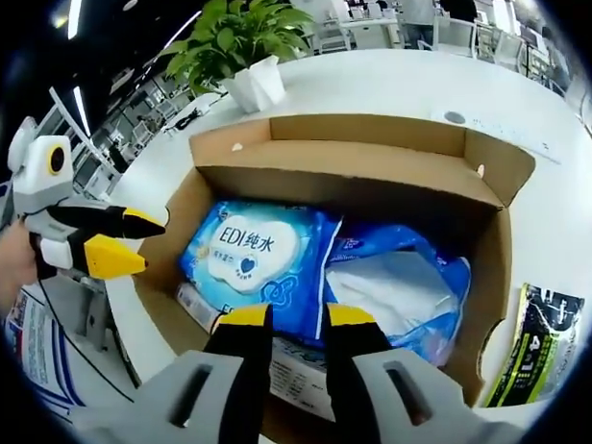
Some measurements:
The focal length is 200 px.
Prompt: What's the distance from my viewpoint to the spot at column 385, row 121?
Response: Somewhere near 21.2 cm.

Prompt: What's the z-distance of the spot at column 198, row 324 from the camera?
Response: Close to 17.0 cm.

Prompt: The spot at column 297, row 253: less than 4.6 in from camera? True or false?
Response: false

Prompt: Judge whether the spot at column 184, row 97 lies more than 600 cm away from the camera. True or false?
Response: false

